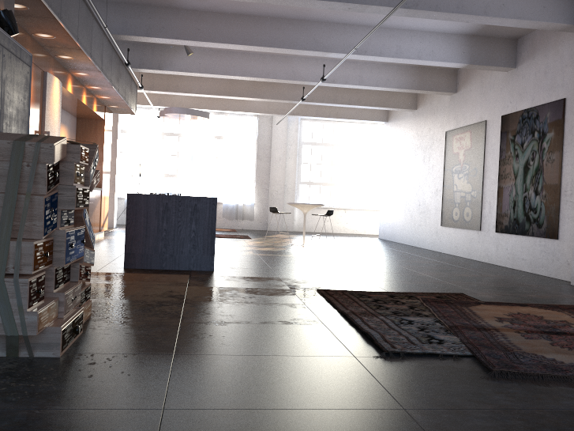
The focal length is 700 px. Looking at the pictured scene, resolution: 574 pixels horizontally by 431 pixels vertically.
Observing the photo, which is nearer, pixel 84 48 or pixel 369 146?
pixel 84 48

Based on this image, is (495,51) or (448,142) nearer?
(495,51)

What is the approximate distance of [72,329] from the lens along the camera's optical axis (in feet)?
14.3

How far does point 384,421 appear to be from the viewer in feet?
10.0

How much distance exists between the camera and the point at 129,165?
2240 centimetres

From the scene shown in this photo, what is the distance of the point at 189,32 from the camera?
37.3 ft

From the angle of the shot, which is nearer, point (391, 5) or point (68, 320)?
point (68, 320)

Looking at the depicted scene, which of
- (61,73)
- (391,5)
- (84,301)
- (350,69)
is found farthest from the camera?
(350,69)

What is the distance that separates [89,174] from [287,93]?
12.8 m

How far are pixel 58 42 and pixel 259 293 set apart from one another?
3979 millimetres

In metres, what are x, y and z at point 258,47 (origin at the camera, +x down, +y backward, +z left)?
(-2.77, -11.59, 0.47)

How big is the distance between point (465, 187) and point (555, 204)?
3761mm

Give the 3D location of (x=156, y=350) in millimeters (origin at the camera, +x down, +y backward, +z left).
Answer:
(821, -4293, 789)

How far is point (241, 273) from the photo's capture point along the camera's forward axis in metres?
9.06

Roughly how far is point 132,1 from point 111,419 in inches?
368

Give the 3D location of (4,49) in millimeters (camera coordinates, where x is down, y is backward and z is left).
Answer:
(-1280, -5502, 2179)

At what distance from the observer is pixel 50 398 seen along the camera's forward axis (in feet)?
10.5

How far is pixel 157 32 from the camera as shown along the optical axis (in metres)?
11.3

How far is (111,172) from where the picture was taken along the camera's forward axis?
19.6 metres

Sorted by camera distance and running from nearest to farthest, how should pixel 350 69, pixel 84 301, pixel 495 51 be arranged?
pixel 84 301 → pixel 495 51 → pixel 350 69

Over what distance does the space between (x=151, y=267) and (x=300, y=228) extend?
1442cm

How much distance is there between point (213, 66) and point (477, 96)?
17.5ft

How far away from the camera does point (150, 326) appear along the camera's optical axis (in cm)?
509
